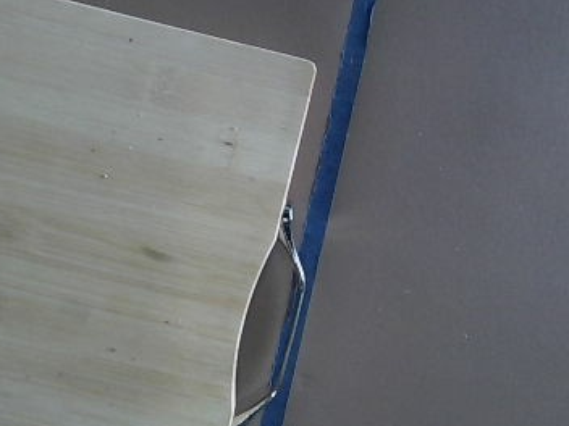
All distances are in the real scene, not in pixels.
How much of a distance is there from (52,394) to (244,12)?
19.2cm

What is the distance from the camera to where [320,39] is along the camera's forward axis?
0.336 meters

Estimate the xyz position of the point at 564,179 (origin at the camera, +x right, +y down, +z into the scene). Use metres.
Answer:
(0.129, -0.015, 0.344)

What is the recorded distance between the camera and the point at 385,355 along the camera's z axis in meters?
0.350

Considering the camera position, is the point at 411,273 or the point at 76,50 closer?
the point at 76,50

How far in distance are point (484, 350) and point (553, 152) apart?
3.85 inches

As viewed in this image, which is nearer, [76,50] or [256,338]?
[76,50]

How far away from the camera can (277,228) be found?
33.2 cm

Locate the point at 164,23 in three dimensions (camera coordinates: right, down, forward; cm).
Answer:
(-5.4, -8.5, 33.3)

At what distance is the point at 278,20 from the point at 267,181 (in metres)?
0.073

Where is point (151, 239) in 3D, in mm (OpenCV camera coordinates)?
(-59, 12, 331)

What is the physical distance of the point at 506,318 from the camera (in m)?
0.350

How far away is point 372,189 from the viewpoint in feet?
1.125

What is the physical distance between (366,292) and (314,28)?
12.4 centimetres

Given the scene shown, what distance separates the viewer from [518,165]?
1.124 ft

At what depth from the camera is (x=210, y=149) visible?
0.329 metres

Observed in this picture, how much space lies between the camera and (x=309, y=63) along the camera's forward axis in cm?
32.8

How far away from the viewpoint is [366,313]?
0.348 meters

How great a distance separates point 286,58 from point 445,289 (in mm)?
129

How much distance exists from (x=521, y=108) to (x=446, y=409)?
14.4cm
